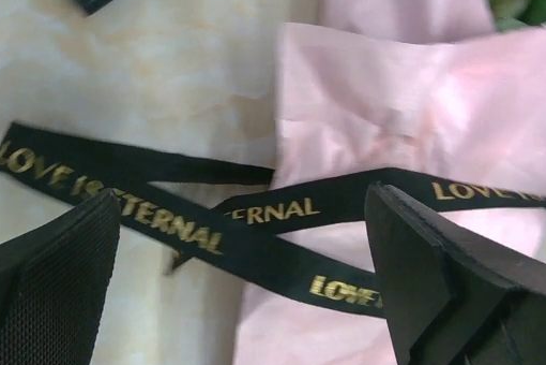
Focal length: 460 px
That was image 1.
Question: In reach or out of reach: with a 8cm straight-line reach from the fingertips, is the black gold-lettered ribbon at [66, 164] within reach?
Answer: no

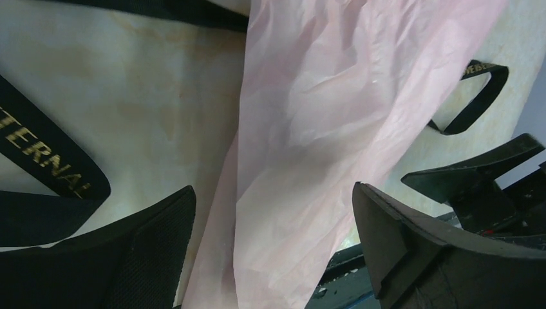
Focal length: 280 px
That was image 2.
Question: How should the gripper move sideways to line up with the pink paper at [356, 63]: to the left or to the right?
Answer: right

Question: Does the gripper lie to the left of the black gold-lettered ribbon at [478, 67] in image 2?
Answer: yes

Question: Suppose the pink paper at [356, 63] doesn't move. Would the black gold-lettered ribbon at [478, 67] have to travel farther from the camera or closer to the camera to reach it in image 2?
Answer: closer

